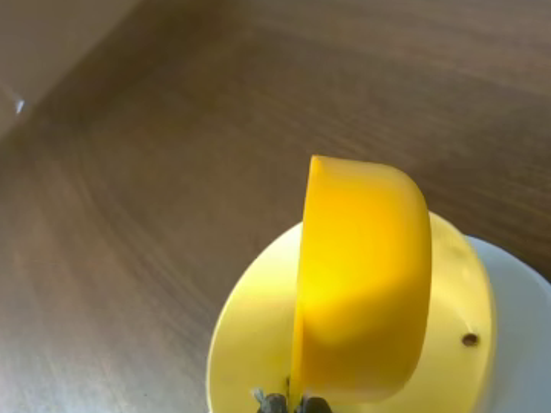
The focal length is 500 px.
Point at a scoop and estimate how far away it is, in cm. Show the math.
Position in the image: (365, 248)
Edge pixels: (297, 279), (428, 290)
Size in the image = √((428 - 297)² + (290 - 279)²) = 131 px
Physical size ≈ 2.9 cm
Distance from the camera = focal length · physical size / size in the image = 500 · 2.9 / 131 = 11.1 cm
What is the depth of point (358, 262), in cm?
10.8
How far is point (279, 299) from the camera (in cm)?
23.8
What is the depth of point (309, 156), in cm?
39.1
